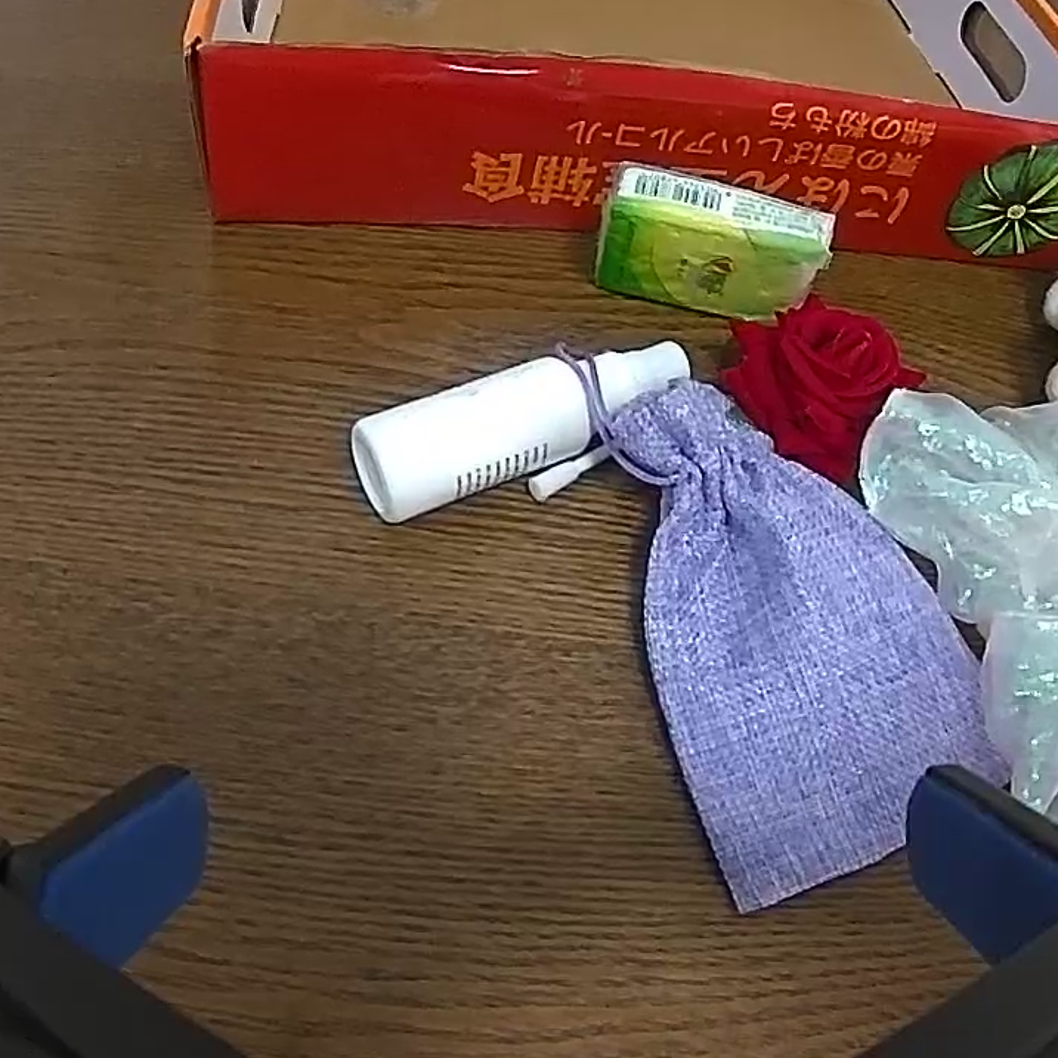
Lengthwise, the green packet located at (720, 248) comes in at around 67 millimetres.
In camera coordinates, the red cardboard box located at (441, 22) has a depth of 450 millimetres.
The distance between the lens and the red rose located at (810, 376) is 300 millimetres.
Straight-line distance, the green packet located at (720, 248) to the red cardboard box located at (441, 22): 211 millimetres.
